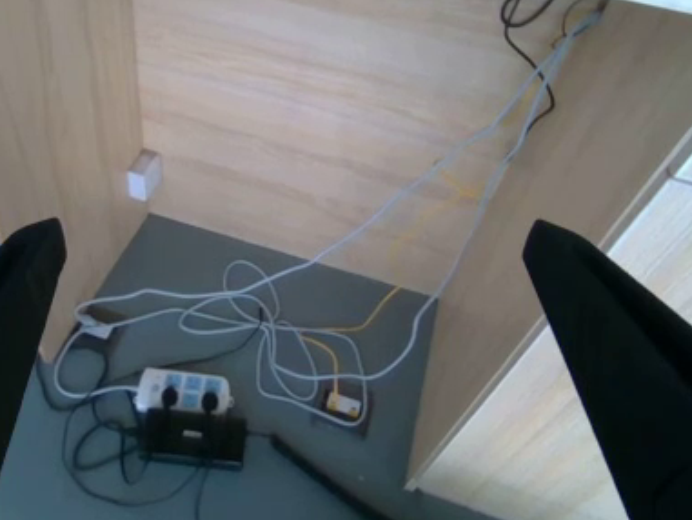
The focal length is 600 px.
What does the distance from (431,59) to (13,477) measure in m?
1.029

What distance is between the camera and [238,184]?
4.304 feet

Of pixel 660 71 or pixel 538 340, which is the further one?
pixel 538 340

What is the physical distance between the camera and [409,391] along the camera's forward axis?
1.284 metres

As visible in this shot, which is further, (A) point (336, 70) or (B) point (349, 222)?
(B) point (349, 222)

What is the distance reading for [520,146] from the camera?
3.591 feet

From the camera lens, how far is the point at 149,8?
3.448 ft

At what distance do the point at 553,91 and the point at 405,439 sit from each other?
680 mm

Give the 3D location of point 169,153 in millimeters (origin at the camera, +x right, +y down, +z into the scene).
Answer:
(-379, -229, 1289)

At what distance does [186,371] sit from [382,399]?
1.318 ft

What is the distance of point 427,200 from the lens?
4.068 ft

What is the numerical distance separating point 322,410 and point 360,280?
32.8 cm

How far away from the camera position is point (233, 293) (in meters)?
1.332

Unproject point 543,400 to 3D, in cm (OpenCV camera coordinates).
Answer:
(25.4, 18.4, 84.3)

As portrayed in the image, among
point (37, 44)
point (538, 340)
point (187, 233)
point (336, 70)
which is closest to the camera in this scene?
point (538, 340)

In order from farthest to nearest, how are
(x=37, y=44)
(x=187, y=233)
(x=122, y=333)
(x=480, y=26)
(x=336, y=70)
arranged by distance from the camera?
(x=187, y=233)
(x=122, y=333)
(x=336, y=70)
(x=480, y=26)
(x=37, y=44)

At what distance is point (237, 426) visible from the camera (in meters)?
1.146

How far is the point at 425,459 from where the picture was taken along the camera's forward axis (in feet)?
3.556

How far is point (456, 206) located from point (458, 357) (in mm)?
318

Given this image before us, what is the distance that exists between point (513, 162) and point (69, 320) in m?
0.900

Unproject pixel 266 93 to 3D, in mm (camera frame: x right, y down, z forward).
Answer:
(-148, -309, 1135)

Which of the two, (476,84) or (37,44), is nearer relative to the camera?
(37,44)

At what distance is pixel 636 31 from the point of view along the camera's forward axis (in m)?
0.742
